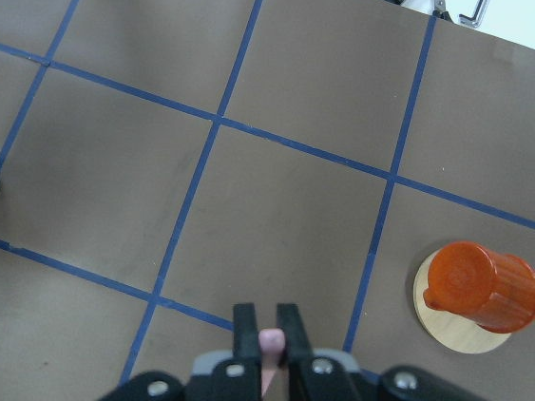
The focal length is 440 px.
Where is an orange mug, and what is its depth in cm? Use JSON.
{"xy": [485, 286], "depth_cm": 37.6}
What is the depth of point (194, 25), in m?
0.599
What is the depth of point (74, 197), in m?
0.554
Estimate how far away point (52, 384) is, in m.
0.513
